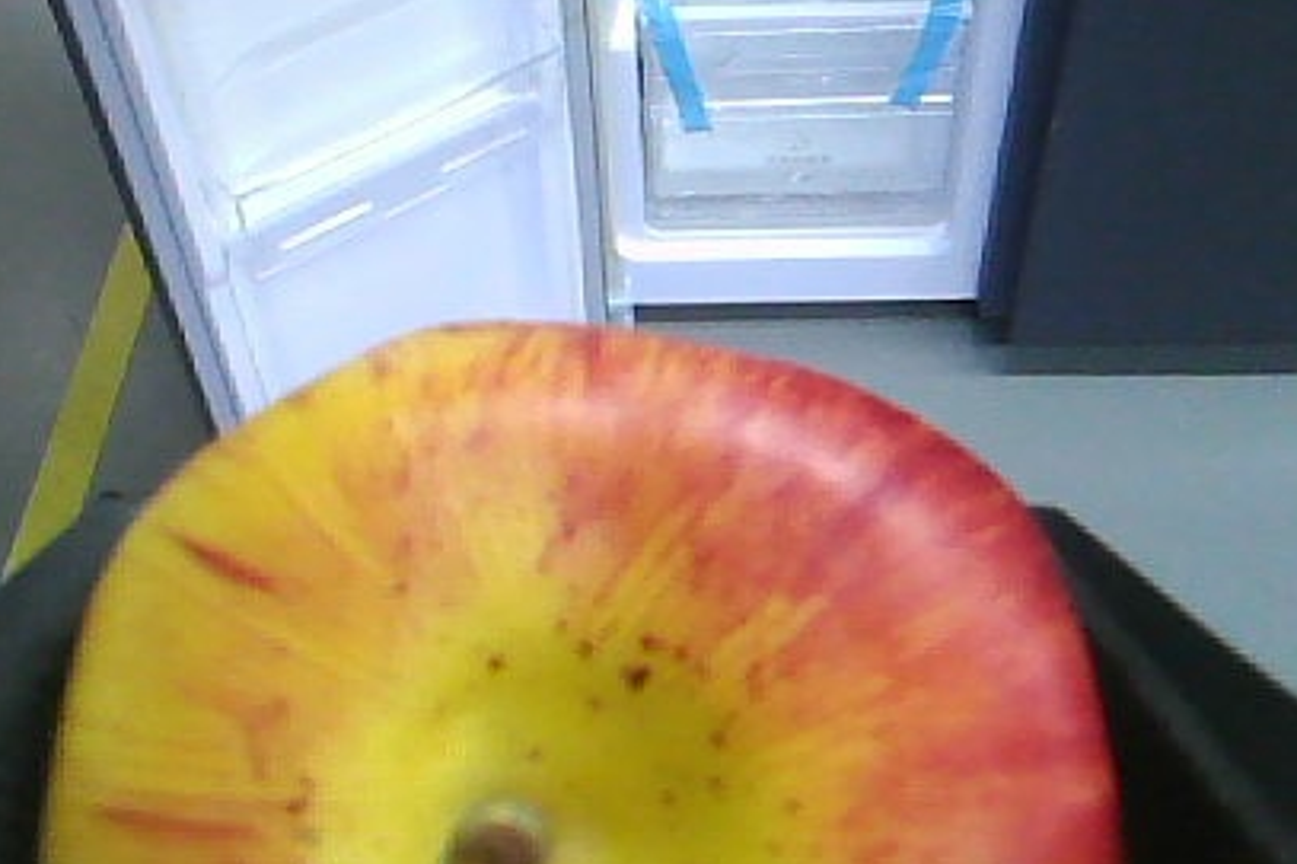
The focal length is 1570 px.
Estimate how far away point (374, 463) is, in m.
0.095
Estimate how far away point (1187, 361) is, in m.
1.530
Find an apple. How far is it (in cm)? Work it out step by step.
Position in the image: (562, 683)
Edges: (71, 680), (1091, 680)
Size in pixels = 1091 - 71 = 1020 px
True size ≈ 5.9 cm
Distance = focal length × true size / size in pixels = 1570 × 5.9 / 1020 = 9.1 cm
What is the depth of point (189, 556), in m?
0.095
